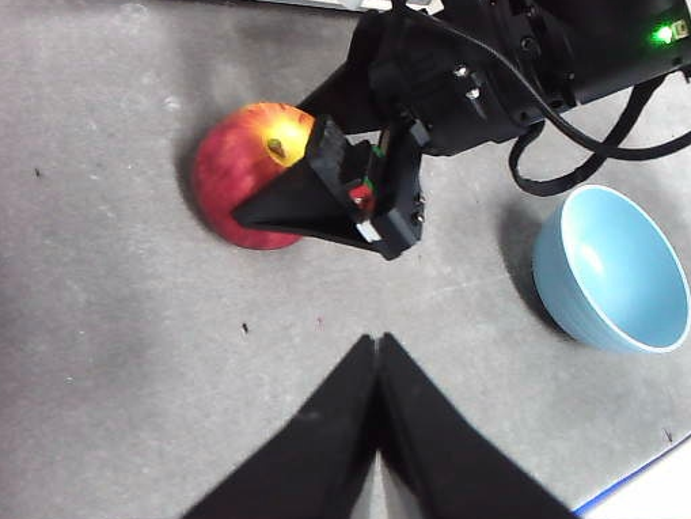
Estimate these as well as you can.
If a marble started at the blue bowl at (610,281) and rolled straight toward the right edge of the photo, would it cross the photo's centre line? no
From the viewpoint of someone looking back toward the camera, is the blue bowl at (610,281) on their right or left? left
